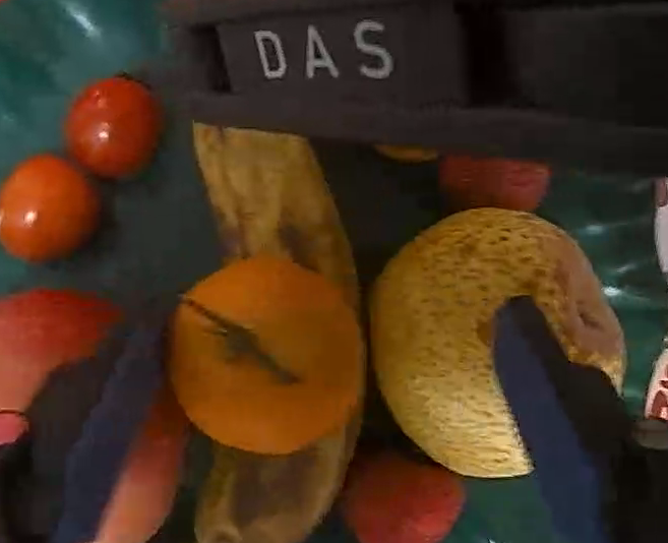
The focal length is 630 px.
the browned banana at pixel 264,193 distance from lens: 15.2cm.
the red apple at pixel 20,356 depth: 11.3cm.
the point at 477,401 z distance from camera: 13.8cm.
